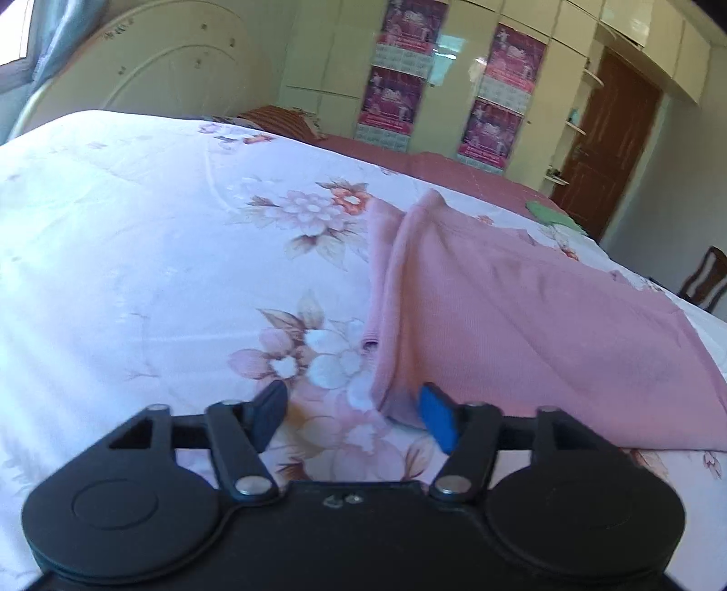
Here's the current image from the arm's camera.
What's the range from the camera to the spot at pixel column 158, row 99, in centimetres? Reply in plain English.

The range from the camera to the spot at pixel column 158, row 99 is 83.3 cm.

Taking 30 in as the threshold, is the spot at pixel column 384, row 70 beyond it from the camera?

Yes

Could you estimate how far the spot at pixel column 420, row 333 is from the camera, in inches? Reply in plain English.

From the lens, the spot at pixel column 420, row 333 is about 7.9 in away.

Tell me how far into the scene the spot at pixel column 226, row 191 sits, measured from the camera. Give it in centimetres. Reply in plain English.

In this image, the depth of the spot at pixel column 226, row 191 is roughly 29.5 cm.

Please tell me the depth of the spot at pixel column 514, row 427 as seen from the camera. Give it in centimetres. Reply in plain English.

In camera coordinates, the spot at pixel column 514, row 427 has a depth of 8.7 cm.

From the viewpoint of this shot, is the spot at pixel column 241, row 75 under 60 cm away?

No

